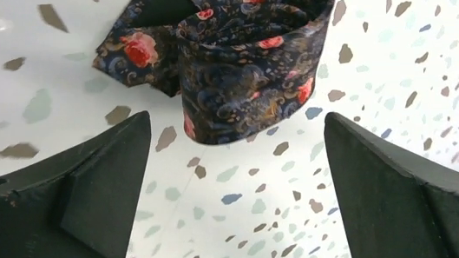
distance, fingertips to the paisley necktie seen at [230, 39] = 7.6 centimetres.
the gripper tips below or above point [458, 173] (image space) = Above.
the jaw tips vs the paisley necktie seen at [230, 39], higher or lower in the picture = Lower.
